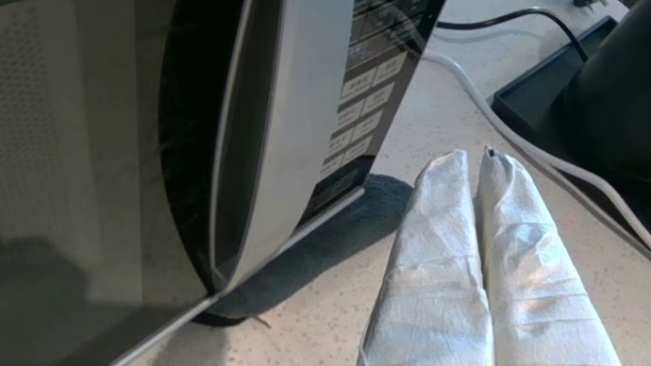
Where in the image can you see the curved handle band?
(296, 54)

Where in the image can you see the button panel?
(390,34)

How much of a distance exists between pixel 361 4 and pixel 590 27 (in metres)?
0.475

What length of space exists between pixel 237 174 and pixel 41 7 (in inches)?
3.54

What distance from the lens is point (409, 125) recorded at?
1.643 ft

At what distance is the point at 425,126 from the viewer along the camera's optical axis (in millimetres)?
505

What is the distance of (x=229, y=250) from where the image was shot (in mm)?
254

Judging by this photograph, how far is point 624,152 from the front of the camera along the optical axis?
47.6 centimetres

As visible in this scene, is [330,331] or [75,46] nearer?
[75,46]

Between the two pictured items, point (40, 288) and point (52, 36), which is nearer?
point (52, 36)

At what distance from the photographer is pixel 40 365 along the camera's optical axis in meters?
0.251

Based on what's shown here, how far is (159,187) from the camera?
22.8 cm

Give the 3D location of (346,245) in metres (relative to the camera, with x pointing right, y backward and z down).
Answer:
(0.014, -0.386, 0.039)

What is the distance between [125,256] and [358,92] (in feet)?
0.392

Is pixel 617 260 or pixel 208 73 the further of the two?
pixel 617 260

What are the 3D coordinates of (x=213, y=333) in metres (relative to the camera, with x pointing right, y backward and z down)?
(-0.063, -0.353, 0.085)

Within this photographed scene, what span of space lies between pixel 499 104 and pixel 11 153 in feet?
1.386

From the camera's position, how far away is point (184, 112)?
20.8 cm

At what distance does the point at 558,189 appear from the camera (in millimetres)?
493
